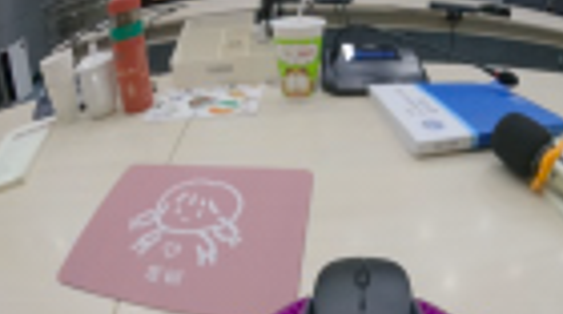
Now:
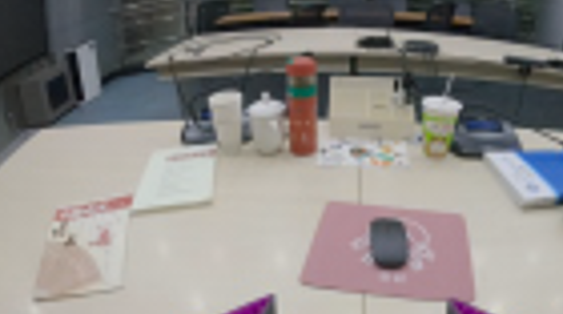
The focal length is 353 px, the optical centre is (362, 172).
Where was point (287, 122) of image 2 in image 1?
[117, 75]
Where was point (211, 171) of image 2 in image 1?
[38, 144]
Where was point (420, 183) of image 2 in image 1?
[263, 131]
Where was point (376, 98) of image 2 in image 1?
[232, 35]
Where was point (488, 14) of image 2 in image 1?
out of view
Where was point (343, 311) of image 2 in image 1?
out of view
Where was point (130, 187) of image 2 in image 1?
out of view
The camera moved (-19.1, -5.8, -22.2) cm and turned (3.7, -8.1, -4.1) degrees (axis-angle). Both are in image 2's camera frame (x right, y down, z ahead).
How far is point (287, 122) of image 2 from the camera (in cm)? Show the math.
Same point in image 1: (117, 75)
Lens distortion: too large to triangulate
Depth by eye ≈ 81.0 cm
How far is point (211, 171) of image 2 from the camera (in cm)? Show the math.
Same point in image 1: (38, 144)
Lens distortion: too large to triangulate
Depth by eye ≈ 72.9 cm
